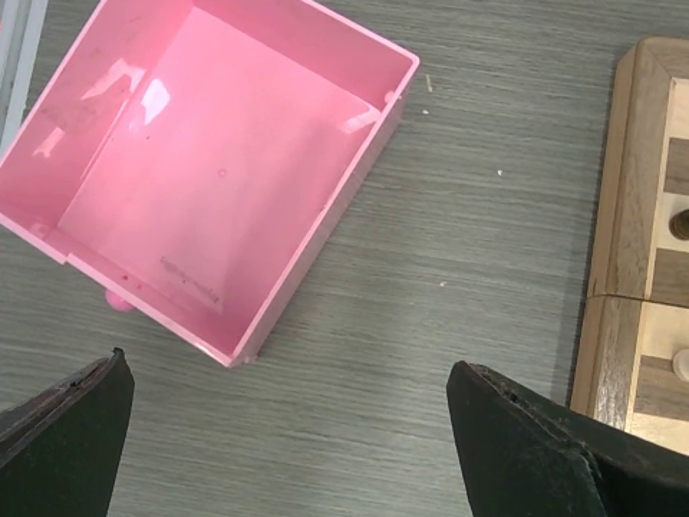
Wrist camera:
How far is the board at pixel (688, 98) laterally from where the fingertips are? In centimetres, please. Right: 21 cm
I need the approach-axis distance from the fingertips to the pink tray at pixel (216, 115). In centimetres, please. 22 cm
Should the TCP slide left or right to align with the pink tray at pixel (216, 115)? Left
Tell me the along-axis distance from the gripper's tips to the board at pixel (688, 98). In centimetres, please. 19 cm
